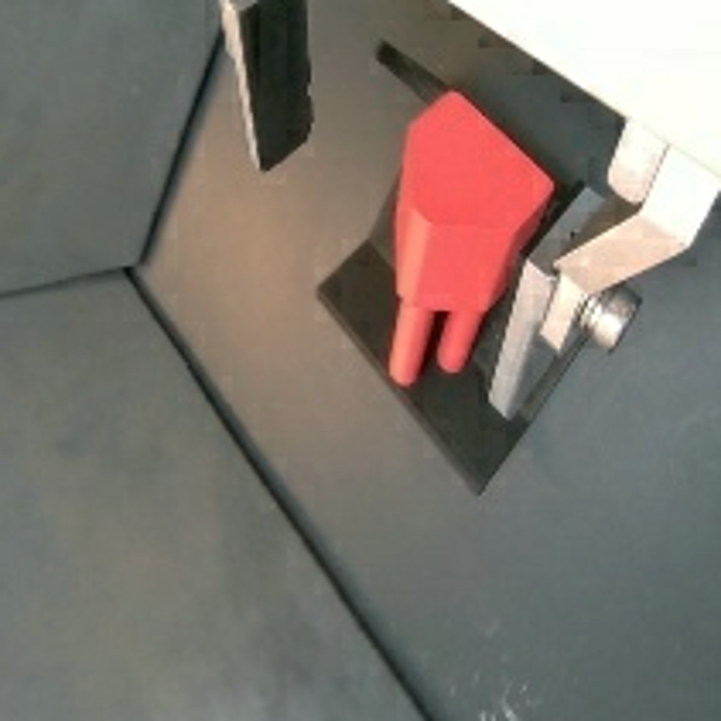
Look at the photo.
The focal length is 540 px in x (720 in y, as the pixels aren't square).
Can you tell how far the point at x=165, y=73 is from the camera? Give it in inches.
About 14.0 in.
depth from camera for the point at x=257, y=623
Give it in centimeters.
Depth: 33.8 cm.
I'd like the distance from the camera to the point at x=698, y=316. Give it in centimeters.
The depth is 23.8 cm.
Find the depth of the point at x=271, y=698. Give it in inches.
It's about 12.8 in away.
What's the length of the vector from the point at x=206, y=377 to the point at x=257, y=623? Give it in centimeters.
Estimated: 13.9 cm.
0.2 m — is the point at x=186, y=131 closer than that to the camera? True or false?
false
